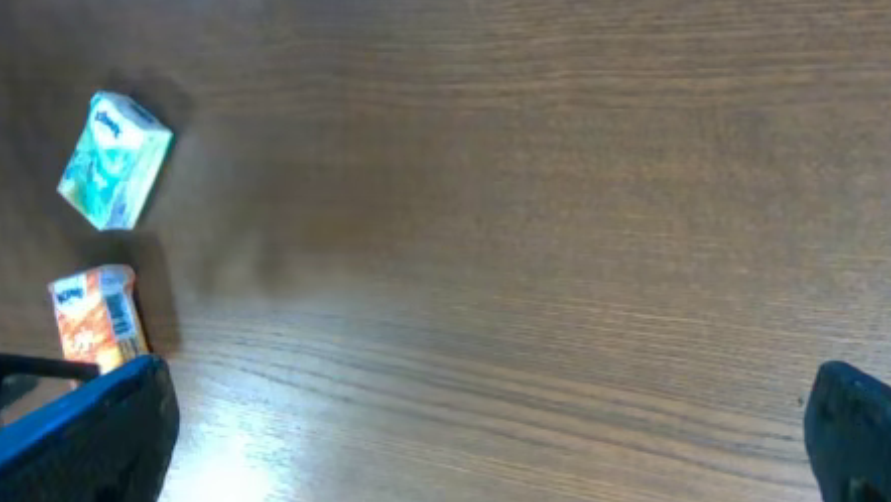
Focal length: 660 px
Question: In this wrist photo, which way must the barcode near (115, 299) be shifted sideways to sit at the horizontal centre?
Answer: right

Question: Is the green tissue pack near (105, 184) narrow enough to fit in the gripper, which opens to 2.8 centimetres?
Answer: no

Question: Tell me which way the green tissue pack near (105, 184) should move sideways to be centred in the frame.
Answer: right

